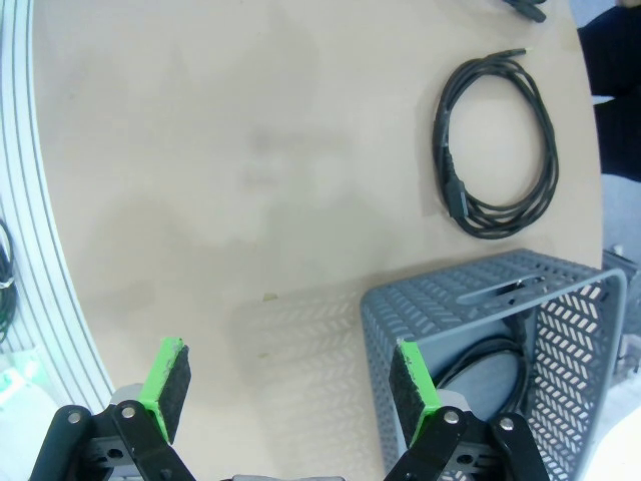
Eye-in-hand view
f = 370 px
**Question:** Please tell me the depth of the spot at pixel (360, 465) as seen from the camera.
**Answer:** The camera is 0.363 meters from the spot at pixel (360, 465).

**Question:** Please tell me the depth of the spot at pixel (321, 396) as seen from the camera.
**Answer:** The camera is 0.352 meters from the spot at pixel (321, 396).

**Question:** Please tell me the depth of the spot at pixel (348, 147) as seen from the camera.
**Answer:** The camera is 0.305 meters from the spot at pixel (348, 147).

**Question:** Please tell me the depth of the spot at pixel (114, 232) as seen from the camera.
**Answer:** The camera is 0.289 meters from the spot at pixel (114, 232).

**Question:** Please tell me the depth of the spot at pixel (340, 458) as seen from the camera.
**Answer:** The camera is 0.364 meters from the spot at pixel (340, 458).

